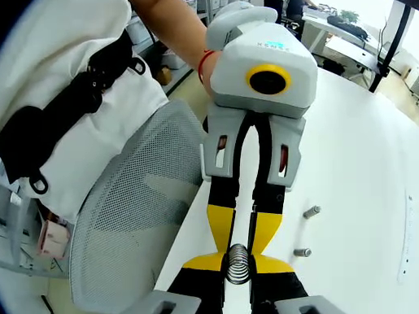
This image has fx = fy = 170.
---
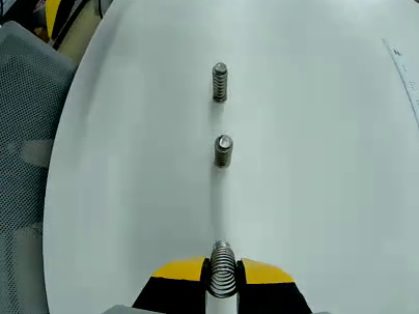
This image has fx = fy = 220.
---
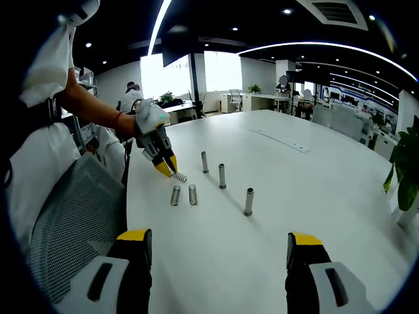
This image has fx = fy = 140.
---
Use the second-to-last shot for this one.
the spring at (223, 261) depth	111 millimeters.
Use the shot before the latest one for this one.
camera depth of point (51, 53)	246 millimeters.
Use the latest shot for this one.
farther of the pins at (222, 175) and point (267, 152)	Point (267, 152).
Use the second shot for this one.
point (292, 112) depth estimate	253 millimeters.
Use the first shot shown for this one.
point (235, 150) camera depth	136 millimeters.
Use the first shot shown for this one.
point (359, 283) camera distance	184 millimeters.
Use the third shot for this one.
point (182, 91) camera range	4050 millimeters.
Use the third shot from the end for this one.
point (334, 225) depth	270 millimeters.
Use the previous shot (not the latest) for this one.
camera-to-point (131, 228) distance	216 millimeters.
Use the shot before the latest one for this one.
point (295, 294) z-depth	70 millimeters.
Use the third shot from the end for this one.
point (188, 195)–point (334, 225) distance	331 millimeters.
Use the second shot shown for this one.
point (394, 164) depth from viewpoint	229 millimeters.
